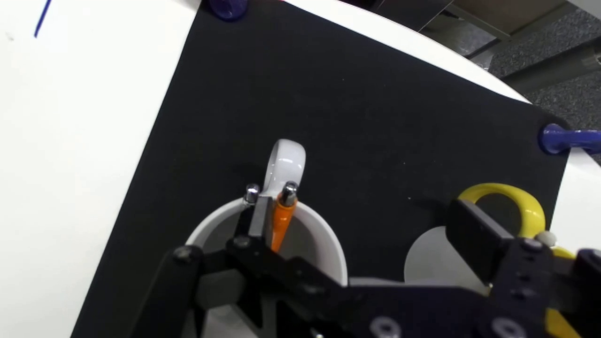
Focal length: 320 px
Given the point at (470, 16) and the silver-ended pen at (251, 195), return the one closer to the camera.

the silver-ended pen at (251, 195)

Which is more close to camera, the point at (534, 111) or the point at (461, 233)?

The point at (461, 233) is nearer the lens.

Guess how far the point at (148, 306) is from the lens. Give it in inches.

Maybe 3.3 in.

